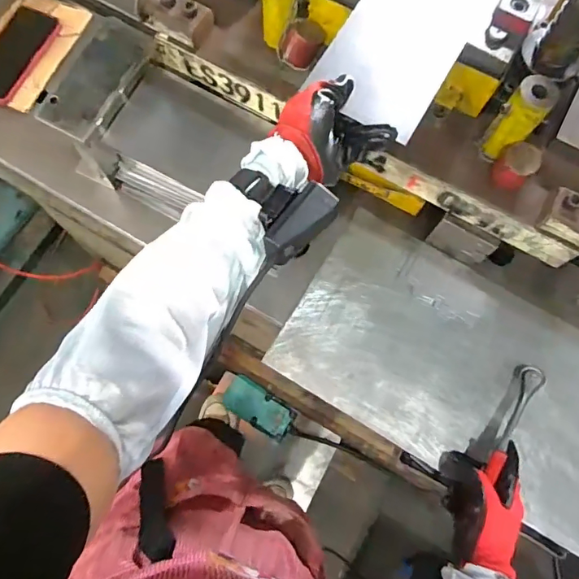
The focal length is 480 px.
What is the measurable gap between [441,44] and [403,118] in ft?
0.342

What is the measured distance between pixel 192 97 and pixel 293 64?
0.144 m

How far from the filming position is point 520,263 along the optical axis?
66.6cm

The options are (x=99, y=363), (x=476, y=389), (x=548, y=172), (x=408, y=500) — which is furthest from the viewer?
(x=408, y=500)

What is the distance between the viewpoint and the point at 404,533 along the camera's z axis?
58.31 inches

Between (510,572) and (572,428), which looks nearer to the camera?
(510,572)

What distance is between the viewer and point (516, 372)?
2.029 feet

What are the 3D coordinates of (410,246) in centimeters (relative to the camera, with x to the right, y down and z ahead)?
(16.8, -6.0, 66.5)

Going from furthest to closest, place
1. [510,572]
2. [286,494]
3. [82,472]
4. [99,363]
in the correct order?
1. [286,494]
2. [510,572]
3. [99,363]
4. [82,472]

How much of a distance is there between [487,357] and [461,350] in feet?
0.111

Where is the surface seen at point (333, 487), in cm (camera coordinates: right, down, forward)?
(12.8, 57.2, 137.8)

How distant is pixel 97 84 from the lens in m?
0.599

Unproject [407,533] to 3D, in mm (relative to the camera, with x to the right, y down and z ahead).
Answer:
(365, 751, 1471)

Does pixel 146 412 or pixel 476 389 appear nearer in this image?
pixel 146 412

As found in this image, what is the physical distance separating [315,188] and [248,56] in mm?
297

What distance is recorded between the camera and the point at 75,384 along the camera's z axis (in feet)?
0.908

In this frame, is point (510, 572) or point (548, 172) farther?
point (548, 172)

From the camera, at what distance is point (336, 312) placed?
64.6 centimetres

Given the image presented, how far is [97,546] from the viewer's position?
1.670ft

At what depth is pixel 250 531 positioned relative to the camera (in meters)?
0.529

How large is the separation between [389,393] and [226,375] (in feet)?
2.919

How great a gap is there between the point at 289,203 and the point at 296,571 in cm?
36.6

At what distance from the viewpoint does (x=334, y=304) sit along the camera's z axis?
2.127 ft
